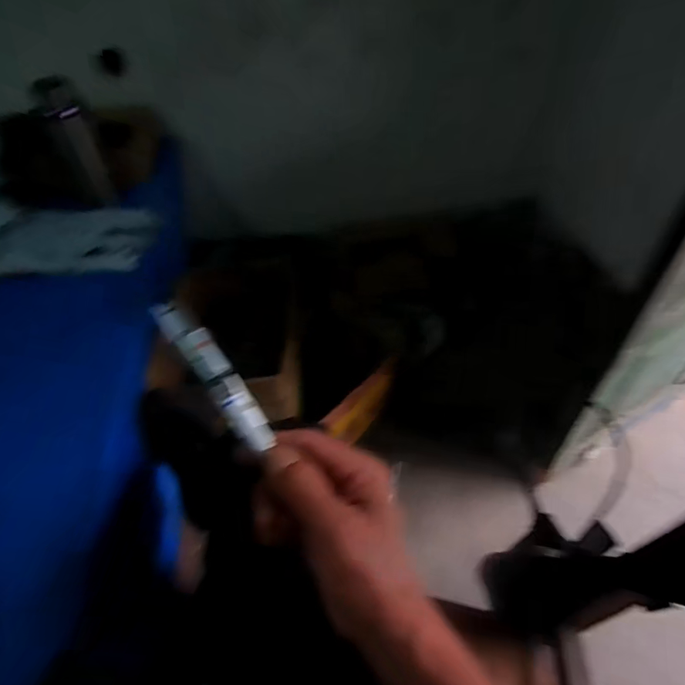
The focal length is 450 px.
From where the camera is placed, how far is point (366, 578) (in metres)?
0.24

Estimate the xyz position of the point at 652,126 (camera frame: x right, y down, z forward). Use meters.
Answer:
(0.821, -0.571, 1.186)

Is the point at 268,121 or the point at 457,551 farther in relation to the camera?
the point at 268,121

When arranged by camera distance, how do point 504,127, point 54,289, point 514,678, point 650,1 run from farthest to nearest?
point 504,127, point 650,1, point 54,289, point 514,678

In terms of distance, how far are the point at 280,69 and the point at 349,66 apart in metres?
0.19

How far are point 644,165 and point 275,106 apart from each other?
103.8 centimetres

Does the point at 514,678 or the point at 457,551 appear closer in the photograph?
the point at 514,678

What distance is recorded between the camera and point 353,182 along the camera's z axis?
1352 mm

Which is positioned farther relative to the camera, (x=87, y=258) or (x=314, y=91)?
(x=314, y=91)

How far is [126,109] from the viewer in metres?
1.09

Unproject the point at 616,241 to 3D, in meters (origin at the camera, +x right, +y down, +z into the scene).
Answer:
(0.824, -0.305, 1.344)

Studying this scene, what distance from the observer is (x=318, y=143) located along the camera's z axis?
1.32 m

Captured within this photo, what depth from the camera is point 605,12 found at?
1.09 meters

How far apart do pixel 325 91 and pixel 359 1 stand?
21.9cm

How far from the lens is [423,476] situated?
1.31m

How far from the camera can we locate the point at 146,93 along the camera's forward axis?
1.12 metres

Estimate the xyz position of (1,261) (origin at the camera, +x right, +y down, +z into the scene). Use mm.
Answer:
(-611, -146, 803)

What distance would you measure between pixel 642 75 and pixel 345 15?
30.34 inches

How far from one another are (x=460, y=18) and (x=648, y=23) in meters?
0.44

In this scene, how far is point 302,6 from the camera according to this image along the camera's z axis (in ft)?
3.76

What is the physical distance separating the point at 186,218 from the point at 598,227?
48.06 inches

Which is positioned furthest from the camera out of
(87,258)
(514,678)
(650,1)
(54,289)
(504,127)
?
(504,127)

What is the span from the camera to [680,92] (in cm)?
111.6
